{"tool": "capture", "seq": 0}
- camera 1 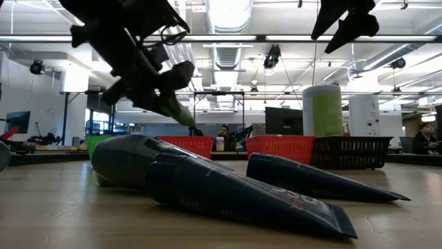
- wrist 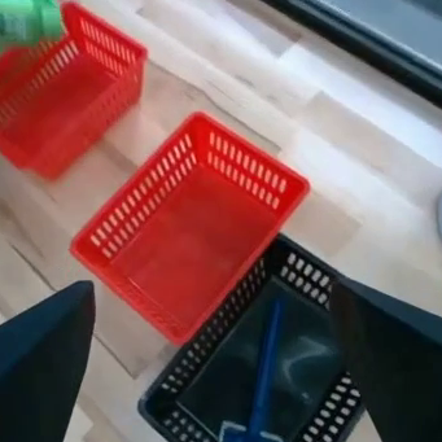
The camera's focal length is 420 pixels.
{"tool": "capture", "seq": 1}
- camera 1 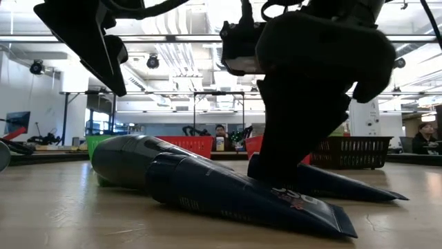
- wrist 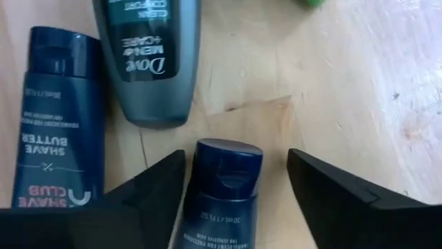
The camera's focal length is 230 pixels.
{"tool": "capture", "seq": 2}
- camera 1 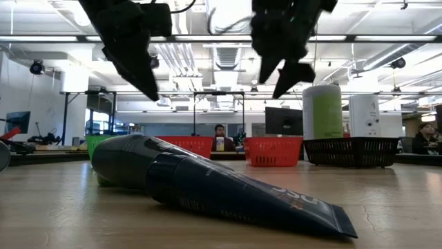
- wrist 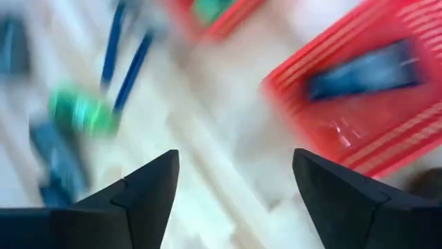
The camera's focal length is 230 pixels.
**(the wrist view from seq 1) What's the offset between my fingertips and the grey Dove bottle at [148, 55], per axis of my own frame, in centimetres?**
Approximately 3.8 cm to the left, 5.0 cm up and 0.4 cm back.

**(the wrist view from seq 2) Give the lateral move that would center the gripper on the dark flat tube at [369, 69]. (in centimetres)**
That's 12.3 cm to the right.

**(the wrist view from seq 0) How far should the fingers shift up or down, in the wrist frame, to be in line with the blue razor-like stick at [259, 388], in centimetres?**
Shift 15.6 cm down to line up.

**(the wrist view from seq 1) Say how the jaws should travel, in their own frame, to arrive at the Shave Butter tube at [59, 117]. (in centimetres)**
7.7 cm to the left, 2.5 cm up and 0.9 cm back.

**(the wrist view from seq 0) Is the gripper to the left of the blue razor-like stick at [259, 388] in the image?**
Yes

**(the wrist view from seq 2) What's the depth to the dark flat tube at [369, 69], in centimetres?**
I'd estimate 19.9 cm.

